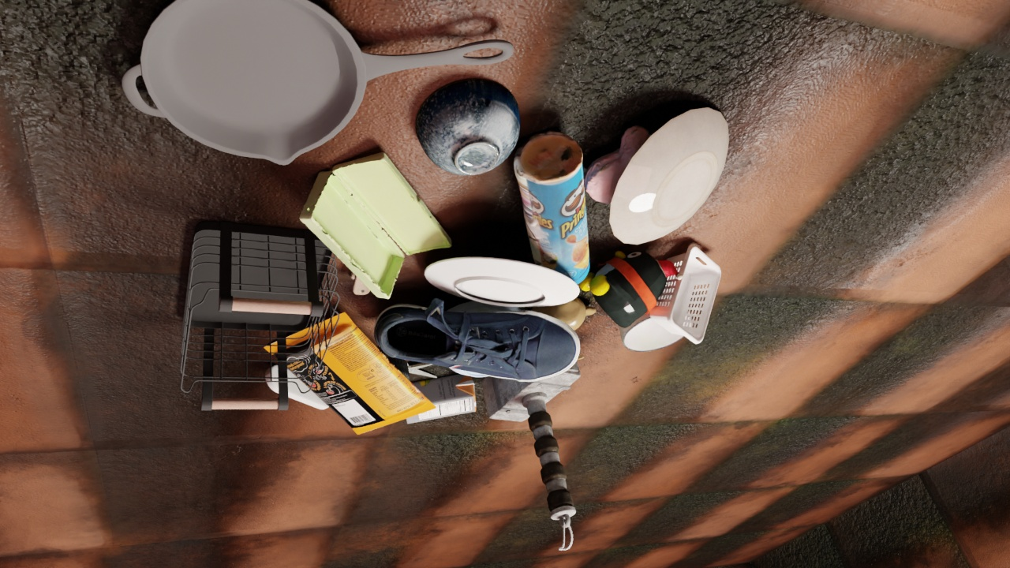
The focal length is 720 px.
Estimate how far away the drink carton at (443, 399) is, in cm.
126.0
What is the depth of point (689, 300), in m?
1.042
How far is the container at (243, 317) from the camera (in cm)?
89.5
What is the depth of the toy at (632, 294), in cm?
104.1
